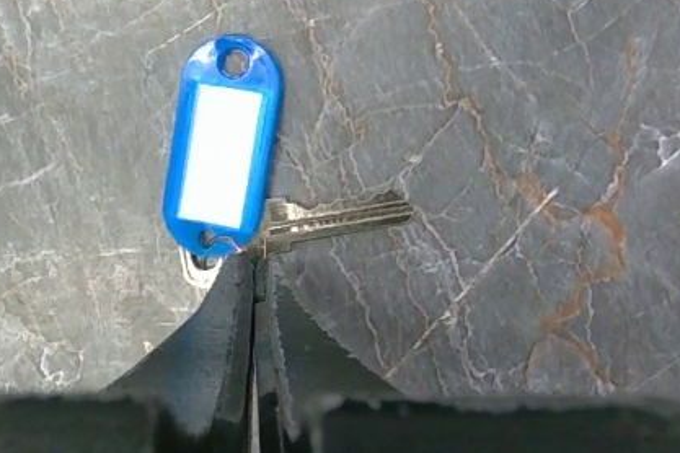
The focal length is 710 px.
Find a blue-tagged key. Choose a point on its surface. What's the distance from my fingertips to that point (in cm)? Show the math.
Where the fingertips would meet: pixel (254, 267), depth ~ 15.0 cm
Blue-tagged key: pixel (229, 80), depth ~ 15.3 cm
Ahead = object depth - fingertip depth = 15.3 - 15.0 = 0.3 cm
Right of the fingertips ~ -0.6 cm
Down from the fingertips ~ -4.0 cm
Straight-line distance = sqrt(ahead**2 + right**2 + down**2) = sqrt(0.3**2 + (-0.6)**2 + (-4.0)**2) = 4.1 cm
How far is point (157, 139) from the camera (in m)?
0.159
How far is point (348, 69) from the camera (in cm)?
15.3
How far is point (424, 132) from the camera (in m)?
0.153
